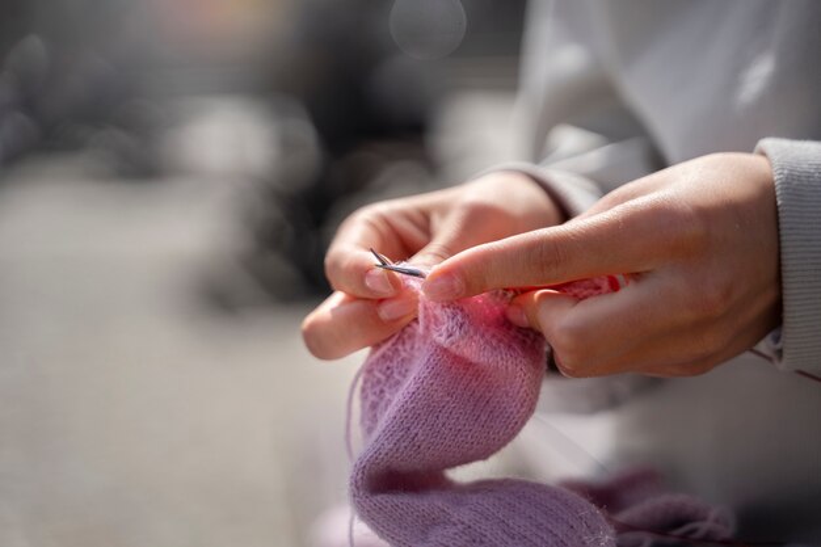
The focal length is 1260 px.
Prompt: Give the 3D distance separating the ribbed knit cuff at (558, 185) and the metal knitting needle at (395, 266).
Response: Around 108 mm

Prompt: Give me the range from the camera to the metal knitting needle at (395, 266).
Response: Around 472 mm

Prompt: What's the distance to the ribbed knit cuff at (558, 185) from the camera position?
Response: Around 547 mm

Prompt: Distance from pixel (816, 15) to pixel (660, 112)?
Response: Around 87 mm

